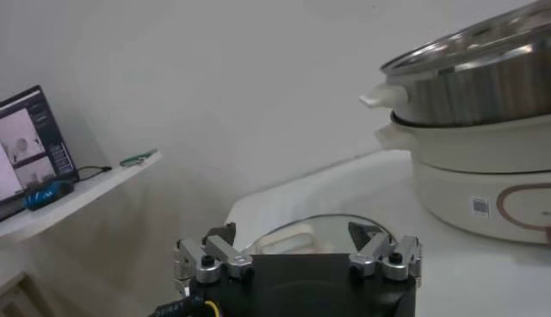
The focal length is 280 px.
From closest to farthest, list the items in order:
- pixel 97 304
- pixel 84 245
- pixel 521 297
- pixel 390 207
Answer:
pixel 521 297
pixel 390 207
pixel 84 245
pixel 97 304

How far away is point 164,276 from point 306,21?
86.7 cm

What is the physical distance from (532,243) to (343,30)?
1.718ft

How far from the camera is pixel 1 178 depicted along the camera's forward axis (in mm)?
762

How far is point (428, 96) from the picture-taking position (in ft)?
0.994

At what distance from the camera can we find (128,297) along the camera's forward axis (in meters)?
0.966

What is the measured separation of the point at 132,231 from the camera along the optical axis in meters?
0.876

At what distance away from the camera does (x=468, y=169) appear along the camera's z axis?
0.996ft

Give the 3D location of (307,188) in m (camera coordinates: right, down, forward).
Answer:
(0.070, 0.064, 0.669)

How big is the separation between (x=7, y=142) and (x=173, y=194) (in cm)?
44.1

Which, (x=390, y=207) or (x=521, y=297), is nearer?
(x=521, y=297)

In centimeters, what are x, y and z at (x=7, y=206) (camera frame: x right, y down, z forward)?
(-69.1, 11.5, 71.5)

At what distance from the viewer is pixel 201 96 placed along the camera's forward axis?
719mm

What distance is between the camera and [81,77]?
0.736 meters

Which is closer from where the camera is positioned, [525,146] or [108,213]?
[525,146]

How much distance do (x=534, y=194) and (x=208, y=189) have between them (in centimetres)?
69.5

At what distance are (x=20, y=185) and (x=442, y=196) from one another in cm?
99.2

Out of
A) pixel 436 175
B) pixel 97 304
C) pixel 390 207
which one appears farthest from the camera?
pixel 97 304

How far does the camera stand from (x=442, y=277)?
305 mm

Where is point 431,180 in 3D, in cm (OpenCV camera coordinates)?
(19.5, 2.4, 35.8)

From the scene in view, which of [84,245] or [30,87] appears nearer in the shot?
[30,87]

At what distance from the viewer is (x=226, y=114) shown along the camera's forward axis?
728mm

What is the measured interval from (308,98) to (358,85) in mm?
122
